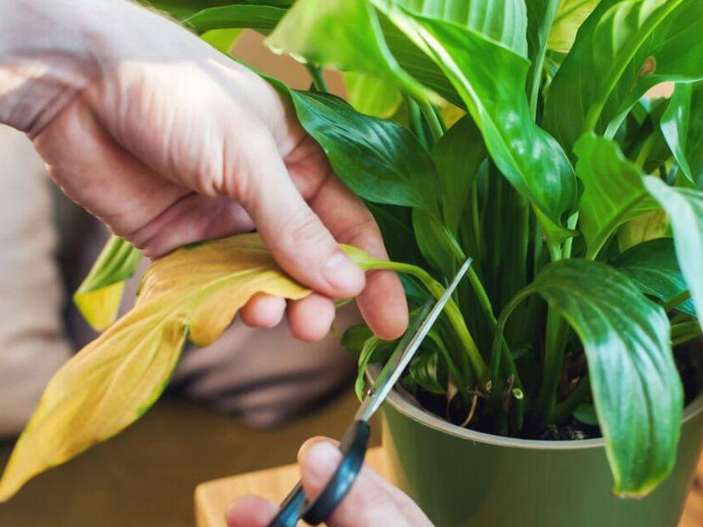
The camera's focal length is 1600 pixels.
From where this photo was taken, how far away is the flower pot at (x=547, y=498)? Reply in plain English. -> The flower pot at (x=547, y=498) has a depth from the camera of 71.4 cm.
